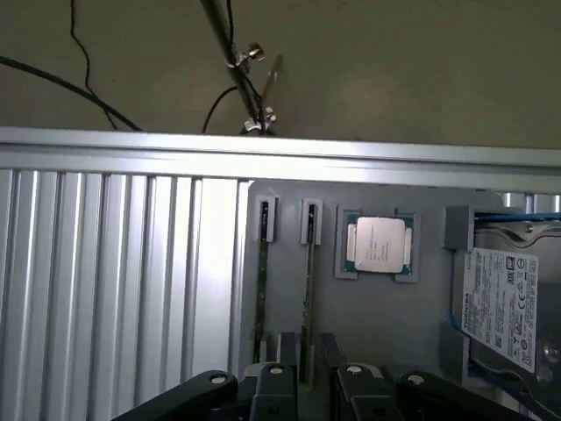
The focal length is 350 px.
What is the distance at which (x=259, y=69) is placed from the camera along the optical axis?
1.167 meters

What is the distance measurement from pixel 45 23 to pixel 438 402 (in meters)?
1.550

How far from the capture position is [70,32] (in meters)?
1.168

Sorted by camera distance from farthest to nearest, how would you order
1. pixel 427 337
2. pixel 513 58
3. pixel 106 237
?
pixel 513 58 > pixel 106 237 > pixel 427 337

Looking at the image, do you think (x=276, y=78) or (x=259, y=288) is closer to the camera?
(x=259, y=288)

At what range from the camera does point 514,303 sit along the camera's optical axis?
195 mm

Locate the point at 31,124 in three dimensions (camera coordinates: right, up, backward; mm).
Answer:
(-842, 306, -1155)

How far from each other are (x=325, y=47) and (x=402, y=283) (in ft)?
3.558

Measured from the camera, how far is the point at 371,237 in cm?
26.7

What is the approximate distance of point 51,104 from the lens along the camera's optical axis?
1.153 meters

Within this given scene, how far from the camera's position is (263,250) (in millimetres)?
275

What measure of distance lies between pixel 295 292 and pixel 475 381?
140 mm

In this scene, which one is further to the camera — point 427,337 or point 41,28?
point 41,28

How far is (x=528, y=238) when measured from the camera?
0.190 meters

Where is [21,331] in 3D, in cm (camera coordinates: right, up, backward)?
(-22.2, -10.1, -29.3)

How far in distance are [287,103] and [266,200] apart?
3.143ft

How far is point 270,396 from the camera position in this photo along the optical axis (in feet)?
0.278
